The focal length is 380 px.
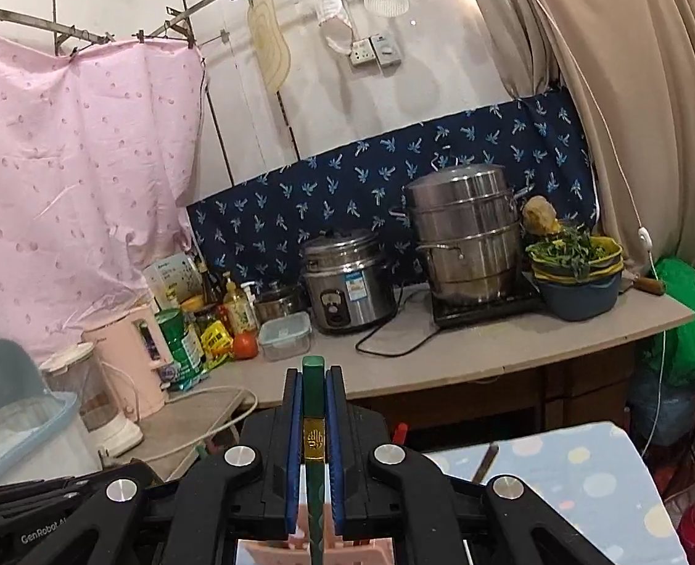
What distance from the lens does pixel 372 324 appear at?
106.7 cm

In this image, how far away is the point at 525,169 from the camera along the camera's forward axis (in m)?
1.107

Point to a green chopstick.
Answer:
(316, 539)

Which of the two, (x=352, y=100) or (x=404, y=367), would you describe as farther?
(x=352, y=100)

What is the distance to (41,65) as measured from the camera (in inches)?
27.75

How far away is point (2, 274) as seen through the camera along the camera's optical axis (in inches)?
23.10

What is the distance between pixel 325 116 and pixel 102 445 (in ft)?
4.038

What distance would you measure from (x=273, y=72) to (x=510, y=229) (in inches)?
33.13

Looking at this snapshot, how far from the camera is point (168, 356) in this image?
817 millimetres

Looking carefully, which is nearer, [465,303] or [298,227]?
[465,303]

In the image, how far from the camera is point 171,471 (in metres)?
0.548

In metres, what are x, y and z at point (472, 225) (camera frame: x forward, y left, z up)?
(0.845, -0.290, 0.131)

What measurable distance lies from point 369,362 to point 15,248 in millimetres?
885

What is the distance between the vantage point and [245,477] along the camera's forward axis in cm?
6.8

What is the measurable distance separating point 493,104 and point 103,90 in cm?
133.2

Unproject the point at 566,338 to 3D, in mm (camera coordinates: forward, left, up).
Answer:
(710, -466, -115)

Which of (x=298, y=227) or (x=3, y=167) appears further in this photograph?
(x=298, y=227)

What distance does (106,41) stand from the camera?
96.5 cm
